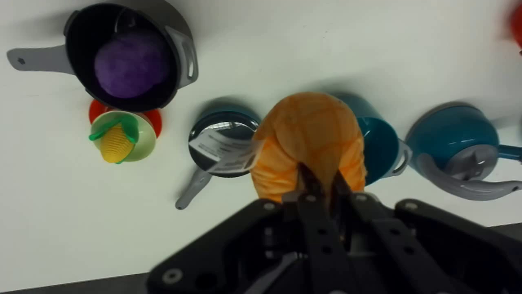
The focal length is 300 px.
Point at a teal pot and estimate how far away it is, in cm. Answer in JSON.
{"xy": [380, 149], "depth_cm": 41.2}
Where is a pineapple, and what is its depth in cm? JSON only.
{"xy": [308, 130], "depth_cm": 16.9}
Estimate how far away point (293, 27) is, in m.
0.369
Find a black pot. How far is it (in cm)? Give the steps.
Location: (83, 38)
Endpoints: (13, 66), (195, 50)
Apparent size = √((195 − 13)² + (66 − 50)²) = 183 px
Actual size ≈ 19.6 cm
Distance from the camera = focal length × actual size / apparent size = 300 × 19.6 / 183 = 32.1 cm
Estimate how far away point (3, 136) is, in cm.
42.8
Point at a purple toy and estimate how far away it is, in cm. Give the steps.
Location: (131, 65)
Endpoints: (118, 34), (146, 91)
Apparent size = √((146 − 118)² + (91 − 34)²) = 64 px
Actual size ≈ 6.6 cm
Distance from the camera = focal length × actual size / apparent size = 300 × 6.6 / 64 = 30.9 cm
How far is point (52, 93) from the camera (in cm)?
39.7
